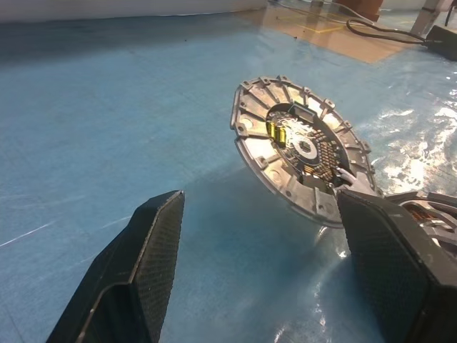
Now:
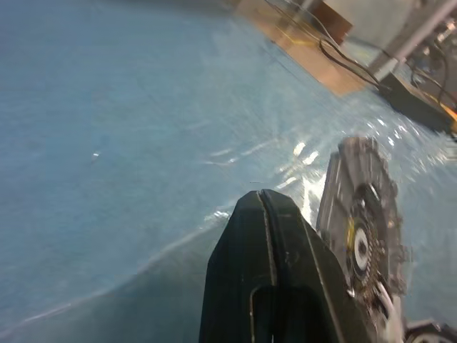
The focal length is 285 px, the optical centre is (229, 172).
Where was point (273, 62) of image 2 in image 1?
[298, 53]
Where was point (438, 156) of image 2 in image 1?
out of view
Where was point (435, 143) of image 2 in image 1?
out of view
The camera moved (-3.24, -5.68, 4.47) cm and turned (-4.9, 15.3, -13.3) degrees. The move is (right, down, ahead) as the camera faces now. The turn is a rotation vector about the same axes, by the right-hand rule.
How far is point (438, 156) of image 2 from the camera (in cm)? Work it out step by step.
Same point in image 1: out of view, so can't triangulate
Depth by eye ~ 54.9 cm
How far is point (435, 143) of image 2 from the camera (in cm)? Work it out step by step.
Same point in image 1: out of view, so can't triangulate
Depth by eye ~ 60.0 cm
